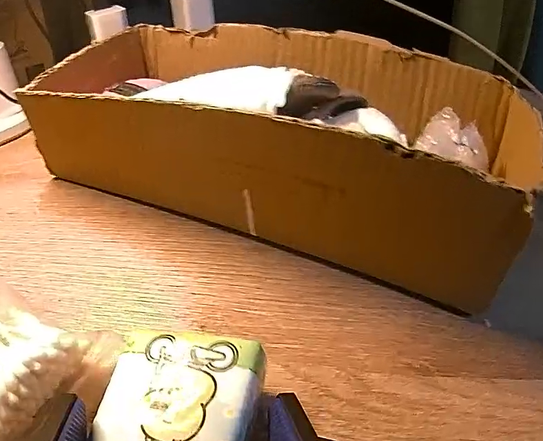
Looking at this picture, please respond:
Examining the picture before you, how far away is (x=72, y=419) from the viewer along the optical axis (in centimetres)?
9.1

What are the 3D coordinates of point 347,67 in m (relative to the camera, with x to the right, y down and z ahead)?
(0.050, -0.094, 0.247)

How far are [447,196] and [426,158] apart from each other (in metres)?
0.016

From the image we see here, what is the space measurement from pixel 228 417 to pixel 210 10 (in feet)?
1.143

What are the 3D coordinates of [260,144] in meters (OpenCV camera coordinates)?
(-0.003, -0.028, 0.156)

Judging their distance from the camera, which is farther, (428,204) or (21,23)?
(21,23)

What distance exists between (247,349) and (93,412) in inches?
2.27

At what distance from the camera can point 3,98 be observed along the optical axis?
12.31 inches

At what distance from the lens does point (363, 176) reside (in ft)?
0.480

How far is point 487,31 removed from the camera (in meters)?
0.709

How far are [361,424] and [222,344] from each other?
0.056 m

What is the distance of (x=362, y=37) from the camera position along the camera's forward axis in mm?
238

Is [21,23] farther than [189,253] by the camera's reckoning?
Yes

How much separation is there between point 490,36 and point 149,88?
754 millimetres

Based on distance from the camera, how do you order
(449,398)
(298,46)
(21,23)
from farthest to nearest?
(21,23) > (298,46) > (449,398)

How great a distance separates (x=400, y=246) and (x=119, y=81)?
0.740 ft

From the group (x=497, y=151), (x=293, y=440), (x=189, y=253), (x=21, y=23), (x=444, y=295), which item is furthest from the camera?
(x=21, y=23)

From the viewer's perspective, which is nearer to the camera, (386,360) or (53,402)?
(53,402)

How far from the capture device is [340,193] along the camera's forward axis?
15.7cm

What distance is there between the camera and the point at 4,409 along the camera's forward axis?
102 millimetres

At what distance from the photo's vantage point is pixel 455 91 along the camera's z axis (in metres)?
0.224

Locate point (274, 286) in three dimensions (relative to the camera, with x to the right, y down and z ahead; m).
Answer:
(0.001, 0.028, 0.179)

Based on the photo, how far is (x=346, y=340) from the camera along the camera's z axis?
0.518ft
